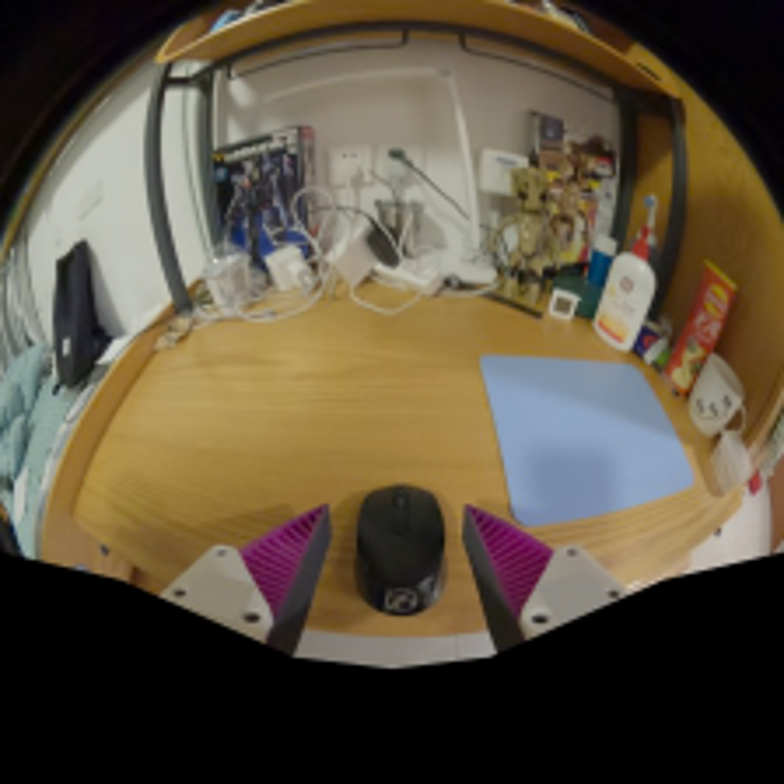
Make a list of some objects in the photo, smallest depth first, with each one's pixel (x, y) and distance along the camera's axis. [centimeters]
- blue mouse pad: [579, 439], 26.8 cm
- white lotion bottle: [628, 292], 32.0 cm
- blue model kit box: [257, 183], 42.0 cm
- blue bottle: [603, 253], 43.7 cm
- gold mechanical model: [526, 264], 45.2 cm
- white power strip: [407, 271], 46.5 cm
- white power adapter: [288, 267], 48.2 cm

